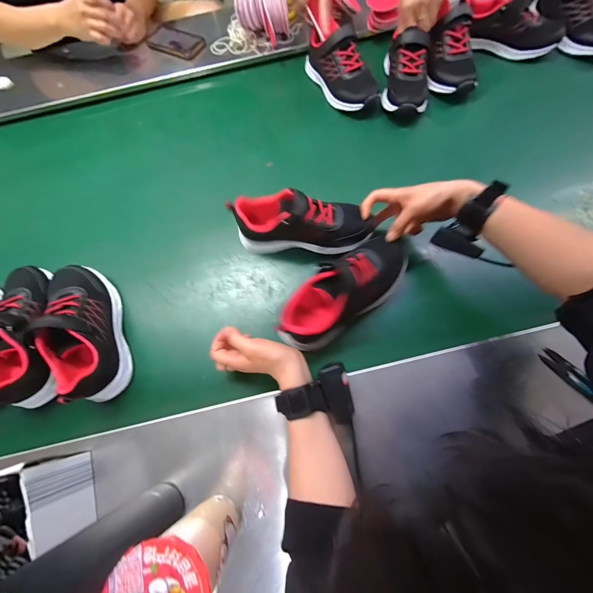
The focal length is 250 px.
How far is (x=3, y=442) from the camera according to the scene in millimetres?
390

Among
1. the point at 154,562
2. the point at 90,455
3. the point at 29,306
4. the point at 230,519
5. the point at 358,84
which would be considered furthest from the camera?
the point at 358,84

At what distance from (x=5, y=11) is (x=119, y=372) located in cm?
85.1

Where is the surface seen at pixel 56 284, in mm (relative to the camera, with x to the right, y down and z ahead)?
(-409, -21, 431)

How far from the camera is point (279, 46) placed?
625 mm

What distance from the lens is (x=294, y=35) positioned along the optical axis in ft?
2.110

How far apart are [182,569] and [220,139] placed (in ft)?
2.316

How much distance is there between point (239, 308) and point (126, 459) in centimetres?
27.7

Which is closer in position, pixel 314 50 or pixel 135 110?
pixel 314 50

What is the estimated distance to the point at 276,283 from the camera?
17.75 inches

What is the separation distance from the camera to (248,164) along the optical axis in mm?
550

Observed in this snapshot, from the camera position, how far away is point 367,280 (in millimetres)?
360

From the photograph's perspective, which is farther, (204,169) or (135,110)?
(135,110)

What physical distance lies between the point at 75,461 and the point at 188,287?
283mm

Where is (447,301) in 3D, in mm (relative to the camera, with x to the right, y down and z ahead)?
(278, 9, 465)

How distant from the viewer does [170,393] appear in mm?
390

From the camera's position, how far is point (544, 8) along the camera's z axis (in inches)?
23.87

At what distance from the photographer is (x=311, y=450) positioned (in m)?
0.293

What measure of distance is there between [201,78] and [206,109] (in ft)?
0.389

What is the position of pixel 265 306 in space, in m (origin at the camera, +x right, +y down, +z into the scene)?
(-0.054, 0.017, 0.437)

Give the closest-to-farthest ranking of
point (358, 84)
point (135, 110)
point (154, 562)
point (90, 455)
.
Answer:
point (154, 562) → point (90, 455) → point (358, 84) → point (135, 110)

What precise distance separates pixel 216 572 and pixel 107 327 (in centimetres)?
35.5

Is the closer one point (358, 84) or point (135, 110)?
point (358, 84)
